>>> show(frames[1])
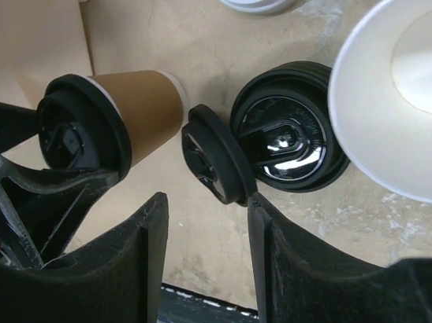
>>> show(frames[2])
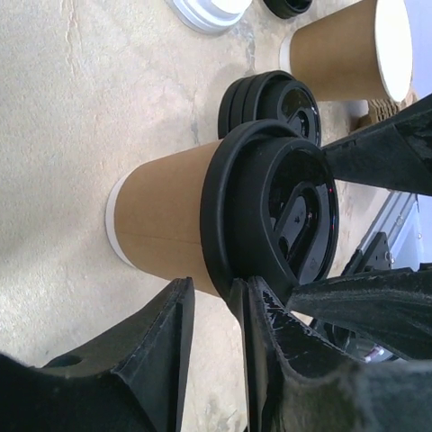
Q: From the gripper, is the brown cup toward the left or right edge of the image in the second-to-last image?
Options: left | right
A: left
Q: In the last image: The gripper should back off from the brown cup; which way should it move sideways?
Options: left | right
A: left
